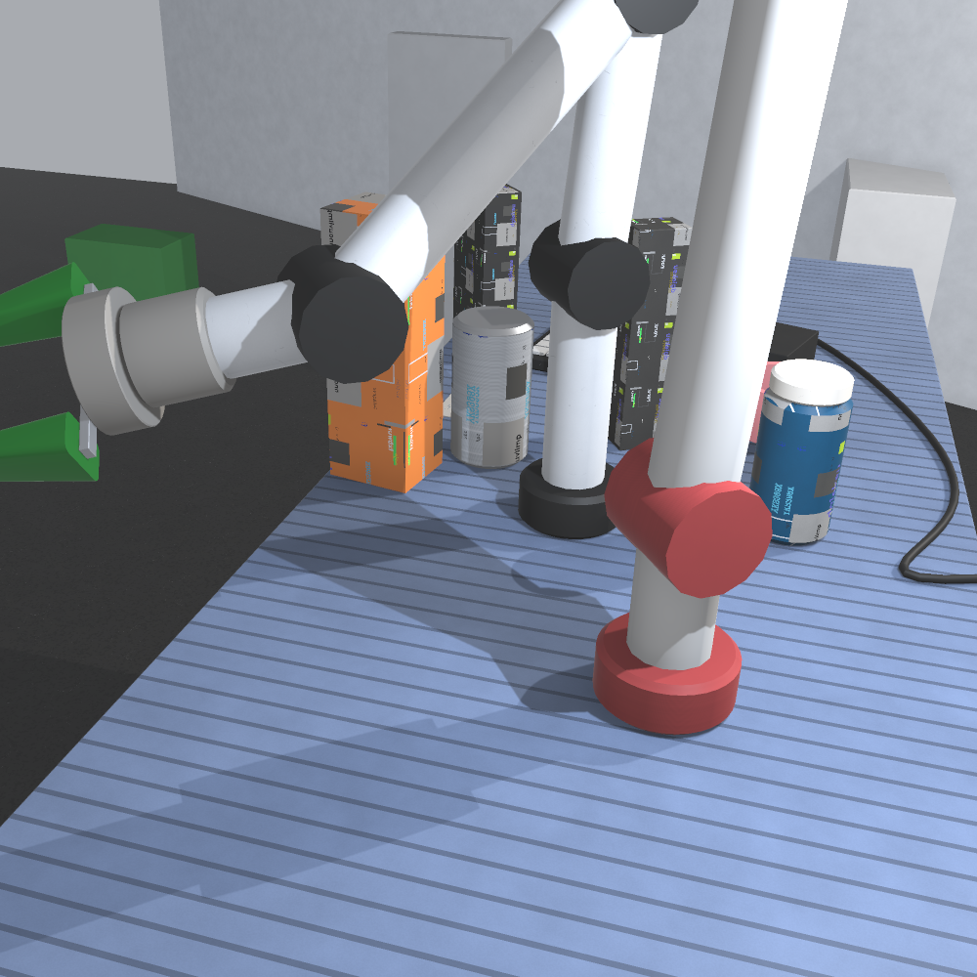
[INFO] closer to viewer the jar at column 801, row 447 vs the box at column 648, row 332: jar
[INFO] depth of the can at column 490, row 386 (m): 0.88
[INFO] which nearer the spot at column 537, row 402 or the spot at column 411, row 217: spot at column 411, row 217
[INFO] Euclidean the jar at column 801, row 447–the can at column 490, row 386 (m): 0.25
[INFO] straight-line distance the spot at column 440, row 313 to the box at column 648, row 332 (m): 0.18
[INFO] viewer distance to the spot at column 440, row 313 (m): 0.86
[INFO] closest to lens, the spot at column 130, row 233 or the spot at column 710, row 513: spot at column 710, row 513
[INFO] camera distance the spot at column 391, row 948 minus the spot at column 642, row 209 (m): -3.53
